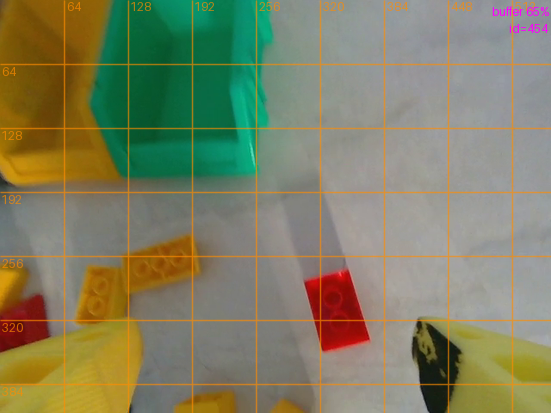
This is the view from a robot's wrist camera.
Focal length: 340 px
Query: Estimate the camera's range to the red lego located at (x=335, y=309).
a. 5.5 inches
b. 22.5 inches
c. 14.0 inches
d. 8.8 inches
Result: d
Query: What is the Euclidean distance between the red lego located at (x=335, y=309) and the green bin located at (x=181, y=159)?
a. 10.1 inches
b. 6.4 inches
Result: b
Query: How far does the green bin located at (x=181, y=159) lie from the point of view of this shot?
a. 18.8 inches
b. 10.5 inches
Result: b
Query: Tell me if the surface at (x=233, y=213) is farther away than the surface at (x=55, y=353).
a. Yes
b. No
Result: a
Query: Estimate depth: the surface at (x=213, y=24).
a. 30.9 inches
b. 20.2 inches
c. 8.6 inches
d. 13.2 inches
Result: d
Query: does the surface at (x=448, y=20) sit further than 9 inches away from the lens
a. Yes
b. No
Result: a
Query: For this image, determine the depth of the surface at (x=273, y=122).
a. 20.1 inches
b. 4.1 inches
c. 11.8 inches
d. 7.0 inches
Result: c
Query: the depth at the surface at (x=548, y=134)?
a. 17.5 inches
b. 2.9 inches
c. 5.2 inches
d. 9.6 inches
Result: d
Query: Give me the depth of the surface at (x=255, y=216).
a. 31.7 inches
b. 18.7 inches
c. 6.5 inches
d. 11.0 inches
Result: d
